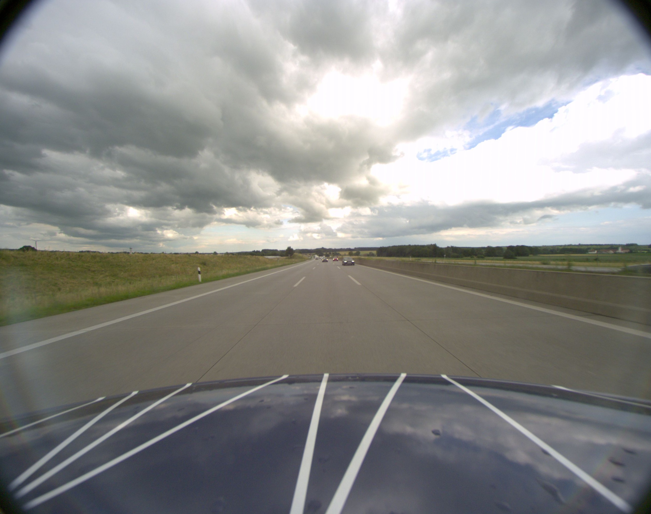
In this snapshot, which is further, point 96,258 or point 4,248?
point 96,258

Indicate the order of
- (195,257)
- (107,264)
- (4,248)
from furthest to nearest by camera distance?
1. (195,257)
2. (107,264)
3. (4,248)

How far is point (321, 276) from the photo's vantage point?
749 inches

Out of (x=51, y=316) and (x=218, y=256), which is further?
(x=218, y=256)

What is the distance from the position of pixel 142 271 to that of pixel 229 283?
83.5 feet

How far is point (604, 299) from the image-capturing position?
202 inches

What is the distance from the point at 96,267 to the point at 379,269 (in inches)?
1353

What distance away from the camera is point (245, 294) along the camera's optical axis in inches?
426

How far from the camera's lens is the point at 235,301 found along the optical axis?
9.04 m

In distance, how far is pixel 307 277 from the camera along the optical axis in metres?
18.6

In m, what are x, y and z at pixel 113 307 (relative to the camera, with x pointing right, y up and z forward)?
(-8.12, -1.82, 8.70)

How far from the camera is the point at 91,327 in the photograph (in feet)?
19.9

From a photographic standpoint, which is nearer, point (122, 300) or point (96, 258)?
point (122, 300)

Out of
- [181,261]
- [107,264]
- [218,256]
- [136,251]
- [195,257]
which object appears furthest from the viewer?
[218,256]

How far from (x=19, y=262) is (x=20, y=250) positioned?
9.65 ft

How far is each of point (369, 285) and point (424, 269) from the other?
466cm

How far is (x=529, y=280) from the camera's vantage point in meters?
7.05

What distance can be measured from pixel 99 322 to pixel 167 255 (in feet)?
156

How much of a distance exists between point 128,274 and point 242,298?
3035 centimetres

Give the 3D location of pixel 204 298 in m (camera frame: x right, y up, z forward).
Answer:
(-5.37, -1.71, 10.04)

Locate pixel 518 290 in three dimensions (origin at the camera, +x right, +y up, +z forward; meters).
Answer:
(6.20, -1.01, 7.38)

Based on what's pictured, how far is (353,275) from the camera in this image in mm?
18465

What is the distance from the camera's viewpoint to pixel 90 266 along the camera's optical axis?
91.2ft
